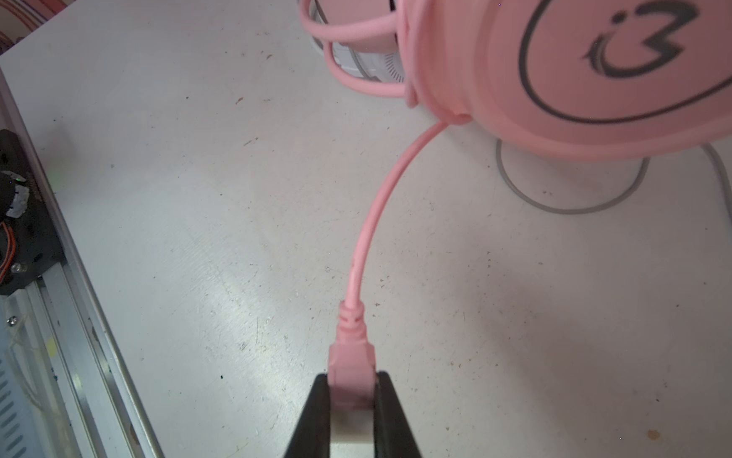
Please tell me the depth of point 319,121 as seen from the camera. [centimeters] Maybe 31.0 cm.
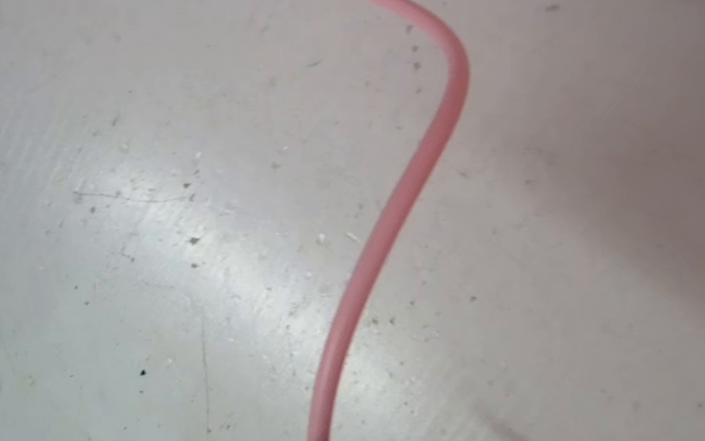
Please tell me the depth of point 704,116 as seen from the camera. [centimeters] Maybe 15.7 cm.
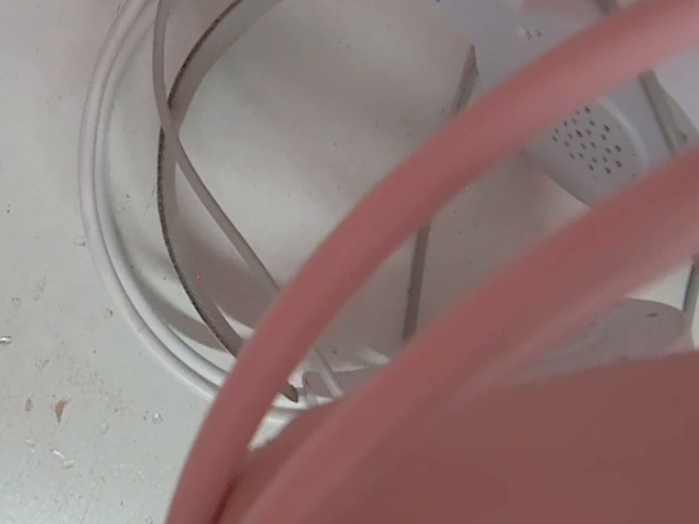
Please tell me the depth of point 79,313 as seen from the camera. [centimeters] Maybe 27.0 cm.
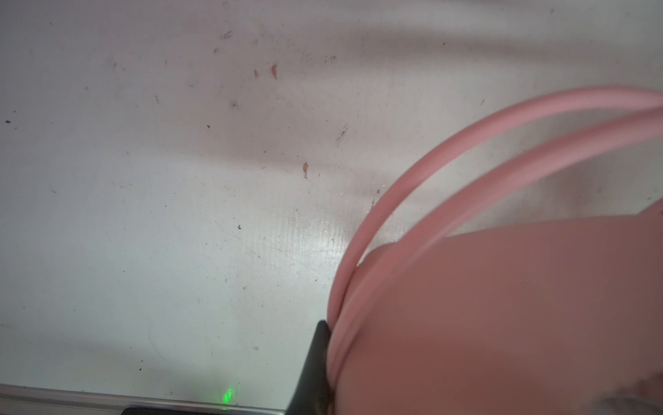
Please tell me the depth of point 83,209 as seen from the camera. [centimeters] Maybe 18.4 cm.
